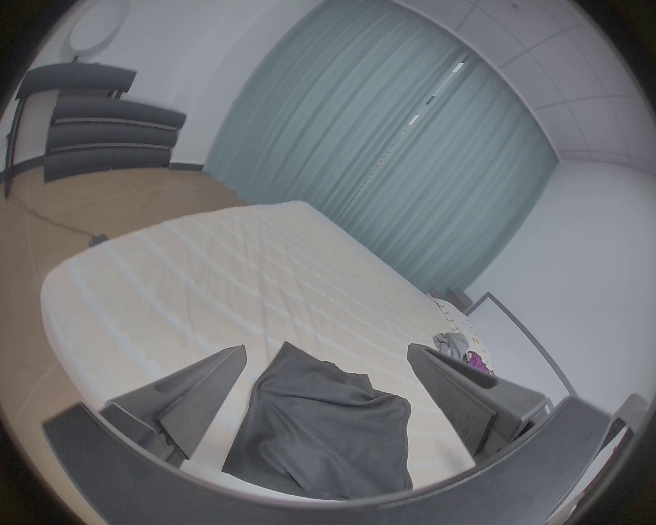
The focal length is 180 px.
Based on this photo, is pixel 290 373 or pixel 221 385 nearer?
pixel 221 385

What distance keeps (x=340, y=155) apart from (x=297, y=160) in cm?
41.7

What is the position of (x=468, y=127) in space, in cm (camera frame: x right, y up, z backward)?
(134.2, 128.7, -113.4)

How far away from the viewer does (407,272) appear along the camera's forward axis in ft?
5.899

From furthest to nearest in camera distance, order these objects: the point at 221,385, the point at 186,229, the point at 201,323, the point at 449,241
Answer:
the point at 449,241
the point at 186,229
the point at 201,323
the point at 221,385

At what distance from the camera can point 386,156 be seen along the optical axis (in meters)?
1.406

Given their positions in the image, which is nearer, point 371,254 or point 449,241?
point 371,254

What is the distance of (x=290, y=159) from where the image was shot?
1542 mm

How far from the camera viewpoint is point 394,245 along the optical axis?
5.606 ft

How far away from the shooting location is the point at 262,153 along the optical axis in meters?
1.546

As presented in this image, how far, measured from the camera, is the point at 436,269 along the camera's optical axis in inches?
68.67

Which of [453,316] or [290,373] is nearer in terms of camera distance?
[290,373]

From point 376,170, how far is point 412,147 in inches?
15.88

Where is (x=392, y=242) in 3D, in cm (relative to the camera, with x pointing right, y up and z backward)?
(65.1, 20.3, -170.1)

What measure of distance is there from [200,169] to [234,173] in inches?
17.62

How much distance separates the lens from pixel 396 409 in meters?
0.294

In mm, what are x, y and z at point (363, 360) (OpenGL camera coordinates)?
(89, -240, -400)

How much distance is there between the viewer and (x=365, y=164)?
146.7 cm

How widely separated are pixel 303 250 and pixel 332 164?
1205mm

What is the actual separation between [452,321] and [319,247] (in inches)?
50.77

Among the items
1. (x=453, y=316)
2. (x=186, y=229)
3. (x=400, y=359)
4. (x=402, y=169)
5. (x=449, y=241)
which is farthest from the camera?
(x=449, y=241)

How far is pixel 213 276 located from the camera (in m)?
0.320

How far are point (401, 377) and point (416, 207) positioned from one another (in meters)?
1.541
